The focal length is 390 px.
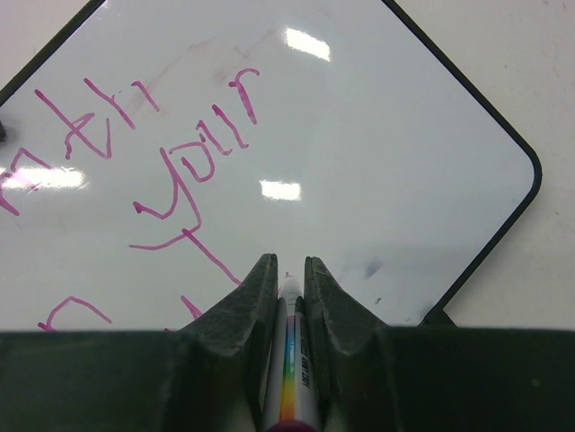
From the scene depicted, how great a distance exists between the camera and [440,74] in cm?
25.9

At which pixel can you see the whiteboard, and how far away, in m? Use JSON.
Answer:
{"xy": [387, 135], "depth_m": 0.257}

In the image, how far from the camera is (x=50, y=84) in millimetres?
232

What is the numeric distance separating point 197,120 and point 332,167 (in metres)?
0.090

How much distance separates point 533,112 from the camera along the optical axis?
0.325 meters

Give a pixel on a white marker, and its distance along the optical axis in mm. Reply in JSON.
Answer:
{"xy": [290, 360], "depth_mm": 87}

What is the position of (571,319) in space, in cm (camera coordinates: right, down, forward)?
(20.1, 7.3, 26.7)

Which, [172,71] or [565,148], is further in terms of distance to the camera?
[565,148]

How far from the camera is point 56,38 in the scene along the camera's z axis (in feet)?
0.761

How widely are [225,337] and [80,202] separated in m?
0.199

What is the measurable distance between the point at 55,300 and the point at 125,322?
4.3 cm

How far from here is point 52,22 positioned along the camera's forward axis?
56.8 centimetres

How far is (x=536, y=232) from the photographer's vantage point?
0.293m

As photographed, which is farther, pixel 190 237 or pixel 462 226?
pixel 462 226

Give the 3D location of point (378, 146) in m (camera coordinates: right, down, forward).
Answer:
(0.061, -0.046, 0.257)

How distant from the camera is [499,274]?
0.290m

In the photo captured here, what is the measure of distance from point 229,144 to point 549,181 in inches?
9.94

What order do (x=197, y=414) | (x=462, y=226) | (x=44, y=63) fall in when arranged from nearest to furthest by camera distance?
1. (x=197, y=414)
2. (x=44, y=63)
3. (x=462, y=226)

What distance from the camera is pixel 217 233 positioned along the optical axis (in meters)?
0.247
